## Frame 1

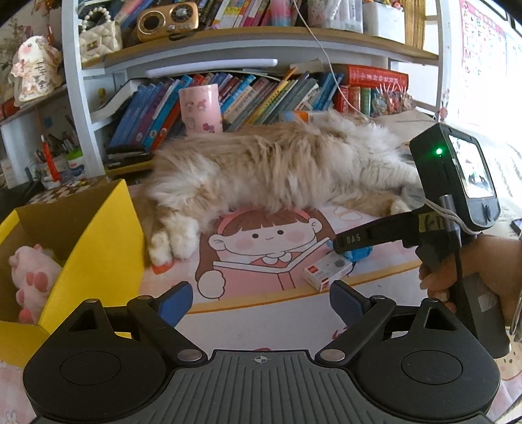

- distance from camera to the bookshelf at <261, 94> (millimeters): 525
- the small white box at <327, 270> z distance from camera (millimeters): 260
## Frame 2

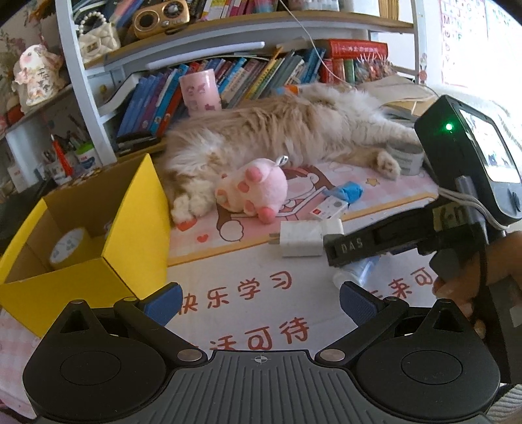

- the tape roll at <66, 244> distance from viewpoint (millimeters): 320
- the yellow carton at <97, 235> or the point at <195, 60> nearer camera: yellow carton at <97, 235>
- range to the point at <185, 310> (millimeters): 244
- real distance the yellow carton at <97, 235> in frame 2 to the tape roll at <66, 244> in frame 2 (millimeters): 64
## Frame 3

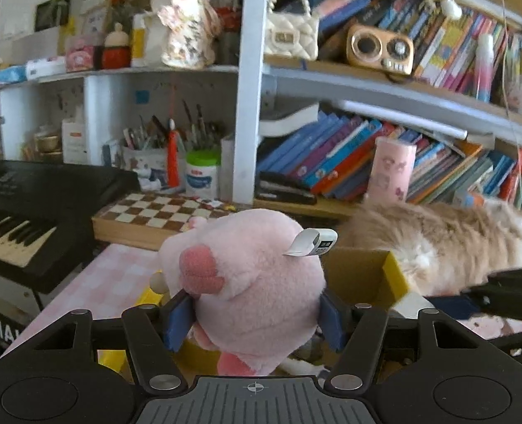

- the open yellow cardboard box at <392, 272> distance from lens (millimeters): 297
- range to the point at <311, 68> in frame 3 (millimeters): 497
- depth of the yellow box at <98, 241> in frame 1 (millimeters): 186
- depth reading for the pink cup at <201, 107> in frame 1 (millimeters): 446
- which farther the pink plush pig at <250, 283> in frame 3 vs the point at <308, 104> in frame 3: point at <308, 104> in frame 3
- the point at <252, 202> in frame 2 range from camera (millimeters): 324
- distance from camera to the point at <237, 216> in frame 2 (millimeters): 356
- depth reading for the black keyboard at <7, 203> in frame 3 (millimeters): 509
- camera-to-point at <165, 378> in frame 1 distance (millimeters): 49
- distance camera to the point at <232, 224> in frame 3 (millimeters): 123
